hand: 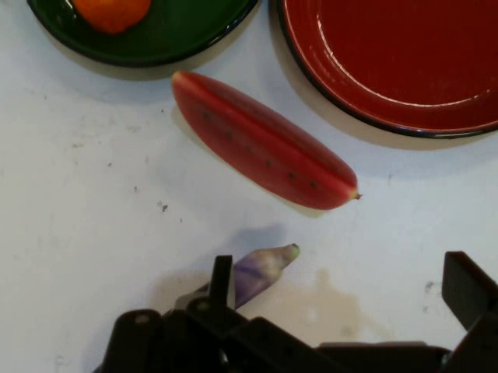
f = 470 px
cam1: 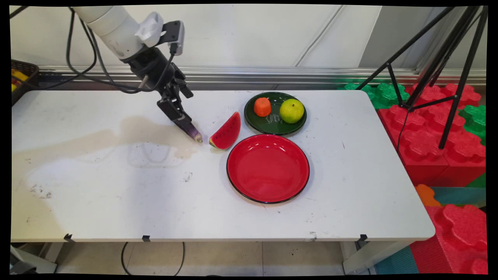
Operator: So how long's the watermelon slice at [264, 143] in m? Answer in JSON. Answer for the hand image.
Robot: {"result_m": 0.146}
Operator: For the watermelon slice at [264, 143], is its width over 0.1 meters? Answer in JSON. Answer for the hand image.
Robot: {"result": false}
